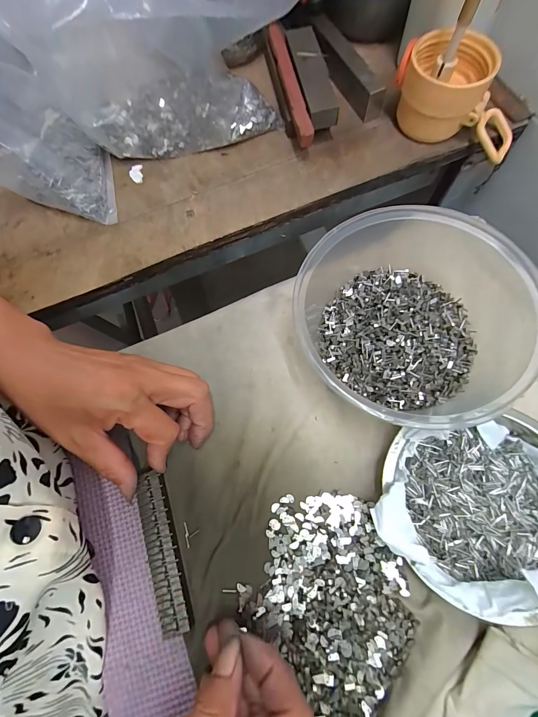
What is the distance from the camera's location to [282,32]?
0.28 meters

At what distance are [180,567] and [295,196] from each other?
293 mm

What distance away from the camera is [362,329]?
223 millimetres

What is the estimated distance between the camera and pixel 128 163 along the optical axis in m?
0.29

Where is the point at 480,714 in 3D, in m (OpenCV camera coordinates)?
(0.113, 0.190, 0.167)

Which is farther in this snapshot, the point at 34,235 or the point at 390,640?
the point at 34,235

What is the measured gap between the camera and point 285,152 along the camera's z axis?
0.931 ft

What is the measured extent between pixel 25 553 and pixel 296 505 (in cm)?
15.2

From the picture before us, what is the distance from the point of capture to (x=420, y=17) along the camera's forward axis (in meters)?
0.28

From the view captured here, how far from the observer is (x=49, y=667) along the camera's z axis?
19.5cm

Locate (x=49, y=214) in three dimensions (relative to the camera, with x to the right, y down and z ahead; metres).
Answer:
(-0.198, -0.130, 0.282)

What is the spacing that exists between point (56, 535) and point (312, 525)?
150 millimetres

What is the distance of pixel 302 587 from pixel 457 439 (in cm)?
14.4

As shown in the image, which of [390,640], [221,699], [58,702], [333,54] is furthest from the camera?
[333,54]

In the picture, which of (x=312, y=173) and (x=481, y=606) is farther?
(x=312, y=173)

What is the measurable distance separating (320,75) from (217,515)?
37.3 centimetres

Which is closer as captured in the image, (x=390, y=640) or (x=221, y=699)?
(x=221, y=699)

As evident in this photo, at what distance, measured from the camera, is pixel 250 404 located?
0.790 ft

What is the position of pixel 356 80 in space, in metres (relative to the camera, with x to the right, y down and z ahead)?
(0.075, -0.239, 0.268)

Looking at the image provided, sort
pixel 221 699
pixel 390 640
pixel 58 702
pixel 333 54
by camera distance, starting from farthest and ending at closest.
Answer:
pixel 333 54 → pixel 58 702 → pixel 390 640 → pixel 221 699

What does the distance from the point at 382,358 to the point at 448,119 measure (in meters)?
0.20

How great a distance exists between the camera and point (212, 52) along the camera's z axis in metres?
0.27

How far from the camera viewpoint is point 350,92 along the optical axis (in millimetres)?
281
